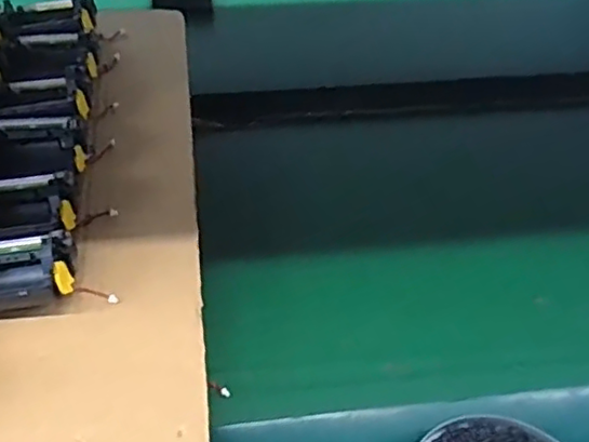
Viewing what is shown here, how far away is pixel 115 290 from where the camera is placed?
1.340ft

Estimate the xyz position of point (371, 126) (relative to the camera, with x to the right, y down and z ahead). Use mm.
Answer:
(75, -95, 679)

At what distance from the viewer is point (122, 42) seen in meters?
0.580

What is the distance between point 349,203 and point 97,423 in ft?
1.229

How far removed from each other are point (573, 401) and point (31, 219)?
367mm

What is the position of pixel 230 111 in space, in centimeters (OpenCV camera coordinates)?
(-6.2, -10.3, 62.3)

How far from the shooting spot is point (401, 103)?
0.678 meters

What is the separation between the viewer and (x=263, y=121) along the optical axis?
633 mm

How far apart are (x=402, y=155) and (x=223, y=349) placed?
0.331 metres

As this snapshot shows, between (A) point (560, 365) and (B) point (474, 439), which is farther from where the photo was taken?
(A) point (560, 365)

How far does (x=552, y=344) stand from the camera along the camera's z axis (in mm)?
514

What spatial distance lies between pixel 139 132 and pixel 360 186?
253 mm

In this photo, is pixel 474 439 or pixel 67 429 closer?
pixel 67 429

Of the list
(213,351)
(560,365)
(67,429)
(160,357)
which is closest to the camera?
(67,429)

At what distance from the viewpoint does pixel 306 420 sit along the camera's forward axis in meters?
0.409

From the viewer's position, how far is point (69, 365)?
373mm

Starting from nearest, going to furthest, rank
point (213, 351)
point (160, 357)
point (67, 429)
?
point (67, 429)
point (160, 357)
point (213, 351)

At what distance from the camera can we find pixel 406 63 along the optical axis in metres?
1.065

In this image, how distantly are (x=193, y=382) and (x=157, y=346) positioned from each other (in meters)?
0.032

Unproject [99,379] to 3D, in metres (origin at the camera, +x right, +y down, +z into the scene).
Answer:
(-0.112, 0.091, 0.369)

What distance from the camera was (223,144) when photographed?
0.608m

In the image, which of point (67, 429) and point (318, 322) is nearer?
point (67, 429)

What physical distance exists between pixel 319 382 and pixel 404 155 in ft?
1.044
